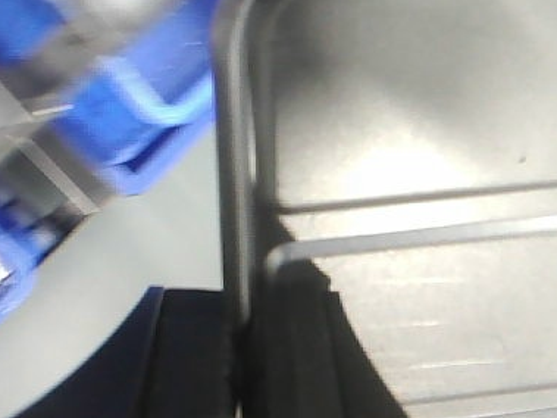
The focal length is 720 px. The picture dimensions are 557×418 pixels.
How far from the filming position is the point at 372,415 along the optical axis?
0.082m

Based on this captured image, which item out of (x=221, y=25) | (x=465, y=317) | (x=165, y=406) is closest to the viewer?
(x=165, y=406)

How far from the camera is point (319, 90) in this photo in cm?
12.4

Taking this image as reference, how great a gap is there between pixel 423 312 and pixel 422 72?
4.8 cm

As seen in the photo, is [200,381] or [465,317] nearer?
[200,381]

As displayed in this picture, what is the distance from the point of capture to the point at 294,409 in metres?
0.081

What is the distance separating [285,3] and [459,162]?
4.6cm

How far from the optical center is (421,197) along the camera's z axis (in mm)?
138

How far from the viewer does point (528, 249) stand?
0.145 metres

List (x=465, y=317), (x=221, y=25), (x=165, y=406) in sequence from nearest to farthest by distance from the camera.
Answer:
(x=165, y=406) < (x=221, y=25) < (x=465, y=317)

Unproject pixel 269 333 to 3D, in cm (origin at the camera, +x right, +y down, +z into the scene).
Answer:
(-0.1, 1.7, 9.7)

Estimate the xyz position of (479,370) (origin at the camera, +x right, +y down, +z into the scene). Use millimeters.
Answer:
(42, 33, 155)

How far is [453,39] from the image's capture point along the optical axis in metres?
0.126

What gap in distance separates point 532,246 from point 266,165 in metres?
0.057

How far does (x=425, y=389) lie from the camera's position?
154 mm

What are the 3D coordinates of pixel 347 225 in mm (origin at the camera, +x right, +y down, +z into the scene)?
(13, 3, 136)

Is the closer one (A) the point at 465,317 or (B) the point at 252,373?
(B) the point at 252,373

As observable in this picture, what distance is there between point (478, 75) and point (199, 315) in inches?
2.62

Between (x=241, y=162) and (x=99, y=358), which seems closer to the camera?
(x=99, y=358)

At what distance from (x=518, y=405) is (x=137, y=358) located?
0.328ft

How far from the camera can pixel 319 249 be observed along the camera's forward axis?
13.6cm

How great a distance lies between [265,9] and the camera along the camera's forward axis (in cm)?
11.4
